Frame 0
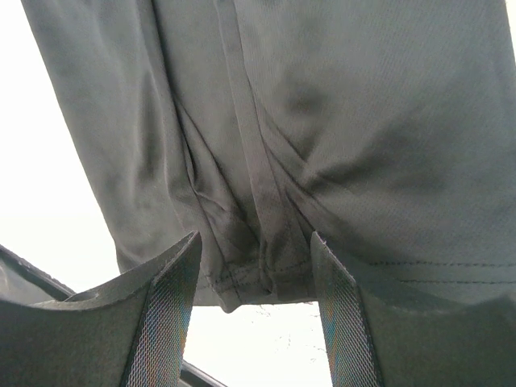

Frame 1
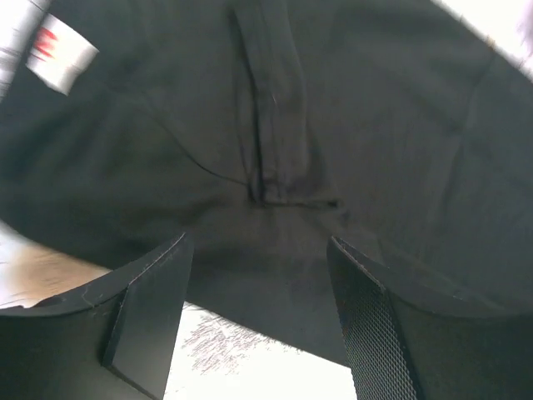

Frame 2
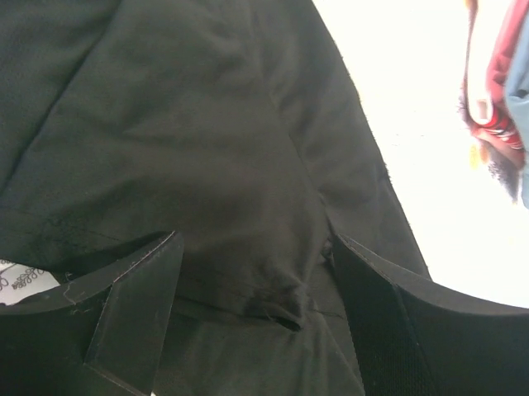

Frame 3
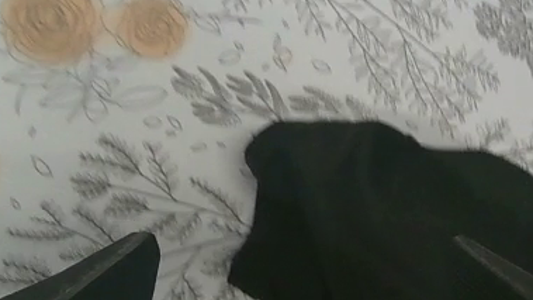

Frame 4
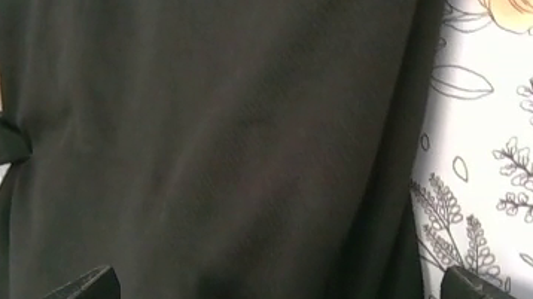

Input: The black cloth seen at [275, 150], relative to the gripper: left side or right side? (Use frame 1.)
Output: My answer: right.
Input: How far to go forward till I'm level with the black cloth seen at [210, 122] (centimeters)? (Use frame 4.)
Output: 6.3 cm more.
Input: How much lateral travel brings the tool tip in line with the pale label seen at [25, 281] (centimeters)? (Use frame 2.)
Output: It's 8.6 cm to the left.
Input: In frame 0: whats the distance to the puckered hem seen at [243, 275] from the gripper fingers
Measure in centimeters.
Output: 3.7 cm, roughly.
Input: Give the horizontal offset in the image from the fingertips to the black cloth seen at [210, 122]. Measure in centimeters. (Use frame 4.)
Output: That's 2.3 cm to the left.
